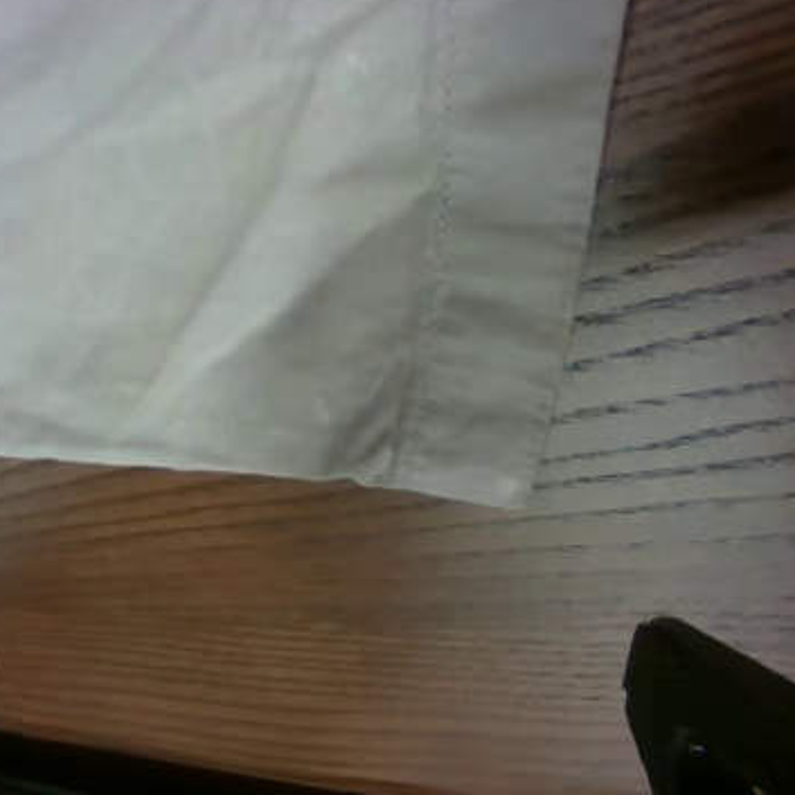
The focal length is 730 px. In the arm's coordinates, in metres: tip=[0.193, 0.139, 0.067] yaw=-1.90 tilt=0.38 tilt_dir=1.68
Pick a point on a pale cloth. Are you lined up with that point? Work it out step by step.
Pale cloth: pixel (97, 224)
Spot straight below the gripper: (428, 365)
Offset right in the picture: about -0.077 m
Offset up in the picture: about 0.021 m
Picture right, in the arm's axes = (cos(yaw), sin(yaw)) = (cos(-1.90), sin(-1.90)) = (-0.323, -0.946)
Picture up, in the arm's axes = (-sin(yaw), cos(yaw)) = (0.946, -0.323)
Move = offset right * picture right + offset up * picture up = -0.077 * (-0.323, -0.946) + 0.021 * (0.946, -0.323) = (0.045, 0.066) m
Target = tip + move = (0.193, 0.139) + (0.045, 0.066) = (0.238, 0.205) m
Distance to move = sqrt(0.045^2 + 0.066^2) = 0.080 m
Lined up (within 0.02 m)? 0.080 >= 0.02, so no
